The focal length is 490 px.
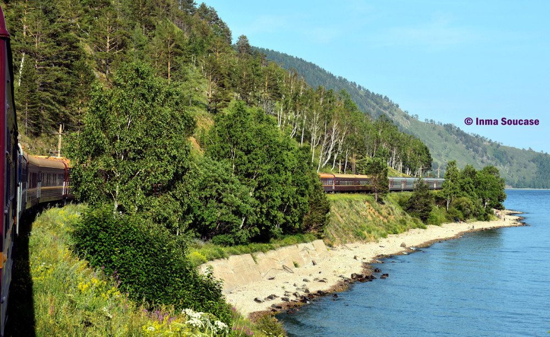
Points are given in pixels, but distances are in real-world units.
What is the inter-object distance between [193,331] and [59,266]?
16.8 ft

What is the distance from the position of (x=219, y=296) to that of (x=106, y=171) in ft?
43.2

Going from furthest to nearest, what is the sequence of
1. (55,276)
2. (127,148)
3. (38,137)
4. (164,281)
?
(38,137) → (127,148) → (164,281) → (55,276)

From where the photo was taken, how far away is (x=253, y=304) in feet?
127

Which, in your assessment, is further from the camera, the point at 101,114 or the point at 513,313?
the point at 513,313

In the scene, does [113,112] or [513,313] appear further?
[513,313]

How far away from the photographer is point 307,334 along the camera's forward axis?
34.7 meters

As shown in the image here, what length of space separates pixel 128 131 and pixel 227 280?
16.2 m

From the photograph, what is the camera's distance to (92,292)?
15.9 metres

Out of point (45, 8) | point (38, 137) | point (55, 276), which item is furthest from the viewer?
point (45, 8)

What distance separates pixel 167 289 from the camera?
70.6 ft

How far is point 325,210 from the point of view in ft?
213

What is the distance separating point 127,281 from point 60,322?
8706 mm

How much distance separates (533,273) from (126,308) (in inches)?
2329

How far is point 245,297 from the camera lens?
40031mm

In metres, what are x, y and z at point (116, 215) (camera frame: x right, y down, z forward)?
(-8.25, 2.43, 25.66)

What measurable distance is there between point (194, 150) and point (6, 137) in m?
72.9

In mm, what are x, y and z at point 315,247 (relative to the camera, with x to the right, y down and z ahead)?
(5081, 9752, 61219)

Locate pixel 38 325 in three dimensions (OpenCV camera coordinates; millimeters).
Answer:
(-5826, 3857, 12148)

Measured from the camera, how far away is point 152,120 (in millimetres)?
31750

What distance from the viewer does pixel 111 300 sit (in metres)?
16.6

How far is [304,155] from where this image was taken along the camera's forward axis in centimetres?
6203

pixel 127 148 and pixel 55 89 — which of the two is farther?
pixel 55 89
